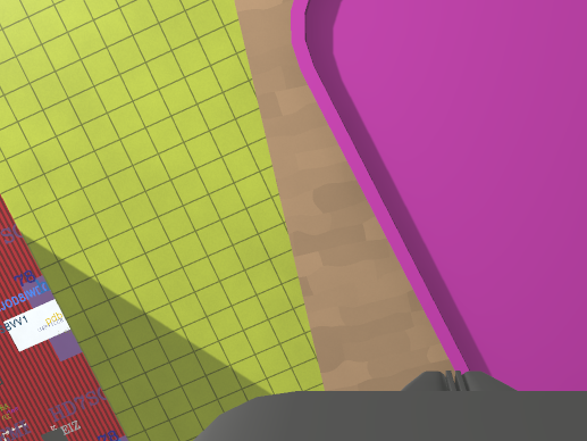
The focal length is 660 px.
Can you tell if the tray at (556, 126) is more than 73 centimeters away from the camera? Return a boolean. False
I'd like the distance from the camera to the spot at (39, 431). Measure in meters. Maybe 1.374 meters.
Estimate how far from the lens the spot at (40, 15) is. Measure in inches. It's roughly 12.5 inches from the lens.
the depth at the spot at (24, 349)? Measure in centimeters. About 135.0 centimeters.
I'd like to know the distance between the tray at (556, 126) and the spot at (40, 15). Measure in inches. It comes to 9.6 inches.
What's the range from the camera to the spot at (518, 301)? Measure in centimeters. 31.0 centimeters or so.
